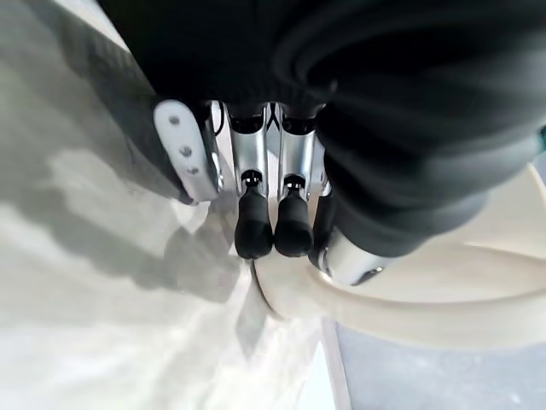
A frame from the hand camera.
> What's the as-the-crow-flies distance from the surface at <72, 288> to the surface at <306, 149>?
Approximately 10.2 cm.
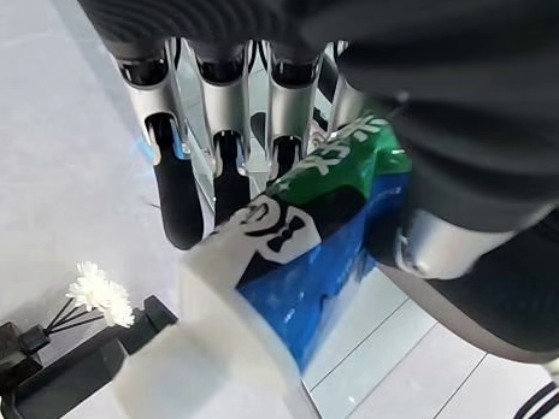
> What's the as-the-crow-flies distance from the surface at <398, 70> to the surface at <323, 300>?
Approximately 5.1 cm.
